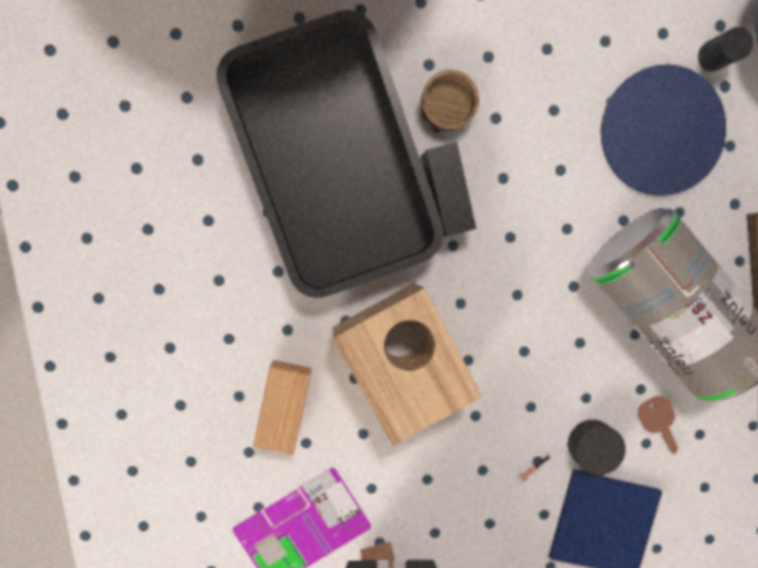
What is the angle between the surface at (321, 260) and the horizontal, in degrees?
0 degrees
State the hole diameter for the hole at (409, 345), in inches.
1.3 in
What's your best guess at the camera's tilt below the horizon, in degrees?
85 degrees
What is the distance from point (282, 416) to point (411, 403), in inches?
3.5 in
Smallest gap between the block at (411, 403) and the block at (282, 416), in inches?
1.0 in
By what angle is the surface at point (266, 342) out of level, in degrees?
0 degrees
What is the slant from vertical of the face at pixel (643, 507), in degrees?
90 degrees
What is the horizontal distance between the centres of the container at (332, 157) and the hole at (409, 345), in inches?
4.9 in
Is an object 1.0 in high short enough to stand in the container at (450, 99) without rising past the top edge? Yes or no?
no
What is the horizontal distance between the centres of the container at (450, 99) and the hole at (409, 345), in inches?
6.2 in
